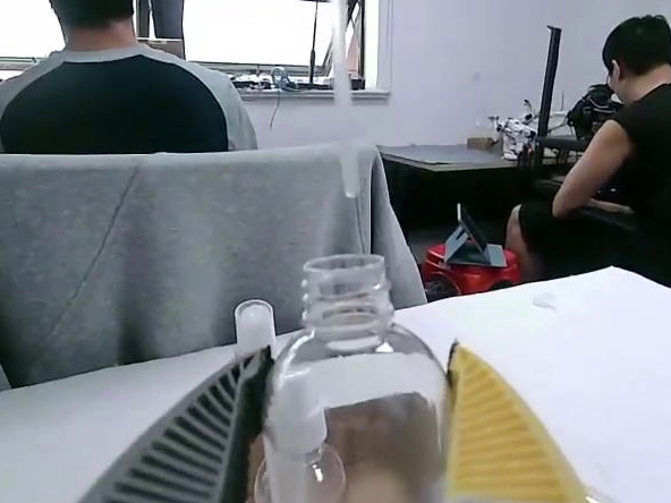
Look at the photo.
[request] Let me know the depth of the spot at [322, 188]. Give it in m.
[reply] about 0.542 m
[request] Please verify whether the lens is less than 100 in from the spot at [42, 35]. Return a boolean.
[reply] true
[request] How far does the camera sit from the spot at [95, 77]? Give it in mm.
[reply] about 597 mm
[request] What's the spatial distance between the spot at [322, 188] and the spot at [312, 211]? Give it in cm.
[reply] about 2.7 cm
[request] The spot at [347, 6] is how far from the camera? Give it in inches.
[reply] about 90.8 in
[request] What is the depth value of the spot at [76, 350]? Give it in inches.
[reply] about 18.6 in
